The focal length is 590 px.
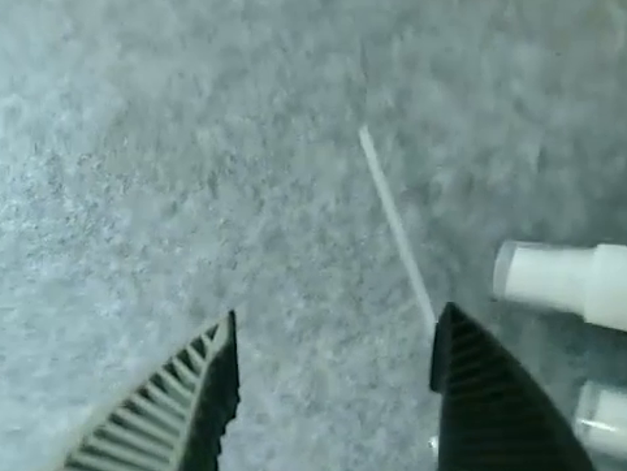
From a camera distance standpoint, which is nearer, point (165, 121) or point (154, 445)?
point (154, 445)

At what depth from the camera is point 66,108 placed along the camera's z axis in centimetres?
28.1

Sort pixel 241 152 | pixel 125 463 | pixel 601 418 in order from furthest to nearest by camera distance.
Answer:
pixel 241 152, pixel 601 418, pixel 125 463

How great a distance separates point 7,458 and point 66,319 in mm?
67

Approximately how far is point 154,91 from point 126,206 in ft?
0.178

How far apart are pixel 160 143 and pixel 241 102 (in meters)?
0.042

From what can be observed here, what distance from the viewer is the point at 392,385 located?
0.196 metres

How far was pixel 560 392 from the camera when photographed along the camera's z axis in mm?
175

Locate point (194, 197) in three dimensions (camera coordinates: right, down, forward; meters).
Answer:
(-0.050, -0.016, 0.243)

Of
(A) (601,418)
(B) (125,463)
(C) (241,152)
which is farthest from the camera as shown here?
(C) (241,152)

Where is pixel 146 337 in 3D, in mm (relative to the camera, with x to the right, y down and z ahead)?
(-68, 42, 236)

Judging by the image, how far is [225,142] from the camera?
243mm

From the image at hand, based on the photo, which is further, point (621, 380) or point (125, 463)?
point (621, 380)

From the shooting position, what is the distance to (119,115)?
0.270 m

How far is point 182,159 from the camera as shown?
250 mm

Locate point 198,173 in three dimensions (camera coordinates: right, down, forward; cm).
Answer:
(-4.8, -2.6, 24.5)

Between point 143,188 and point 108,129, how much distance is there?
38 mm

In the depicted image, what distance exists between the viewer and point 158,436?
9.1 centimetres

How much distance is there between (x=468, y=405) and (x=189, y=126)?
0.191 metres

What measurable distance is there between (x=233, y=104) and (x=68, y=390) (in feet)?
0.461

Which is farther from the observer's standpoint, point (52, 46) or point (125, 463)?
point (52, 46)

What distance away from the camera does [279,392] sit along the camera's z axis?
208 millimetres

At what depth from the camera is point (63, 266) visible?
0.859ft
